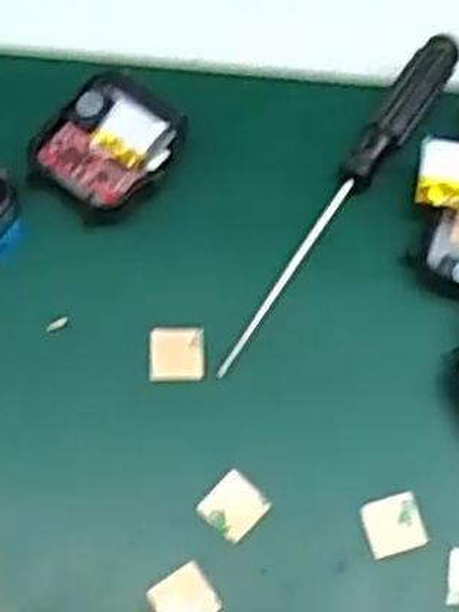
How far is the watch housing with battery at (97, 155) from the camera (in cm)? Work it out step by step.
Endpoints: (149, 88), (66, 197)
Real span ≈ 4.2 cm
Span in the image = √((149 − 66)² + (197 − 88)²) = 137 px
Focal length ≈ 990 px
Depth = focal length × real span / span in the image = 990 × 4.2 / 137 = 30.4 cm
